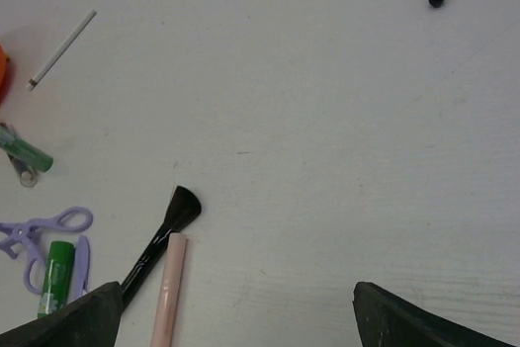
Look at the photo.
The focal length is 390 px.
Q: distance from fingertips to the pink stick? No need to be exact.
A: 13 cm
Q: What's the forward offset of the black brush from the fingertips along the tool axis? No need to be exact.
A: 11 cm
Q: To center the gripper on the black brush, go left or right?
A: left
